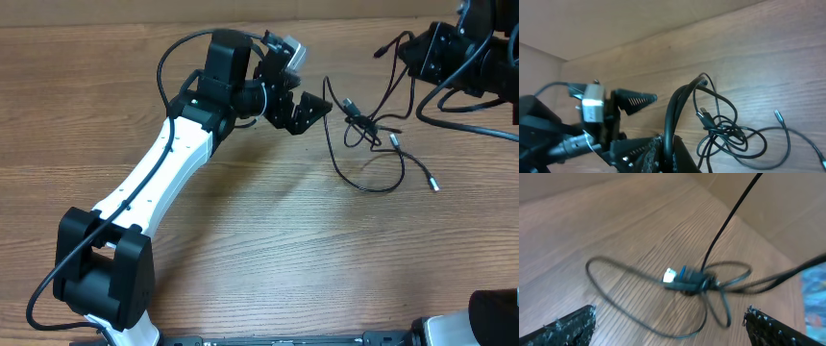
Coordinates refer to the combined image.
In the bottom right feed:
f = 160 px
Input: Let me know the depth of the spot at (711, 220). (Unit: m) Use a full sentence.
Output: The range from the camera to the spot at (711, 220) is 0.622 metres.
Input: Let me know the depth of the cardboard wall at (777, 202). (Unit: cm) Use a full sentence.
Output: In this image, the depth of the cardboard wall at (777, 202) is roughly 64.7 centimetres.
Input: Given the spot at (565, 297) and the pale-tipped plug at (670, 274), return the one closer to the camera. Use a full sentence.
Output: Measured from the camera, the closer of the spot at (565, 297) and the pale-tipped plug at (670, 274) is the spot at (565, 297).
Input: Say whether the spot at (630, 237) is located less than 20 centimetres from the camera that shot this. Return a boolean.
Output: False
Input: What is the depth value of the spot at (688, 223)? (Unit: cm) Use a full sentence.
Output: Along the camera's viewing axis, the spot at (688, 223) is 54.5 centimetres out.
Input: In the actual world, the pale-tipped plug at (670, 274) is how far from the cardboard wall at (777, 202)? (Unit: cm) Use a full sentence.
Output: Measured in 3D, the distance from the pale-tipped plug at (670, 274) to the cardboard wall at (777, 202) is 58.8 centimetres.
